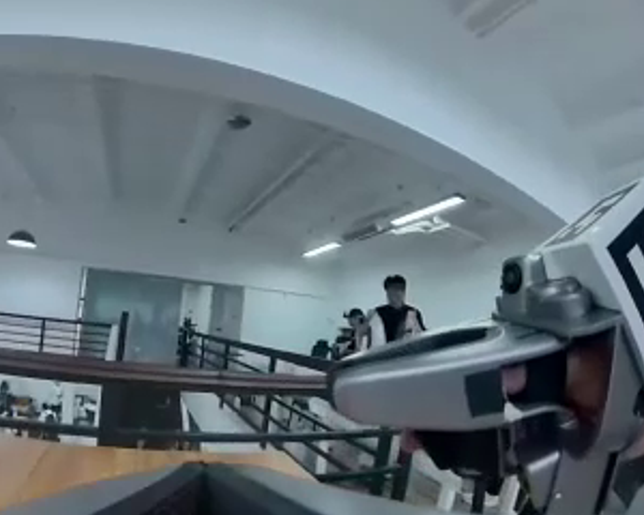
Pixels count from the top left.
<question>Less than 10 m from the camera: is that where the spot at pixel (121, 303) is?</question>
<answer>yes</answer>
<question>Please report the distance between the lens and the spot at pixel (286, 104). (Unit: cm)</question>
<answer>146.9 cm</answer>
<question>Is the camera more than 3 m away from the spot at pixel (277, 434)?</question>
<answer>no</answer>
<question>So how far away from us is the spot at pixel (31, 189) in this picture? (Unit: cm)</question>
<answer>455.9 cm</answer>
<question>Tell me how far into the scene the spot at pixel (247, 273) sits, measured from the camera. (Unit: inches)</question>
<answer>269.5 in</answer>
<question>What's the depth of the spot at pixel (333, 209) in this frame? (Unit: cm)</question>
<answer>620.5 cm</answer>
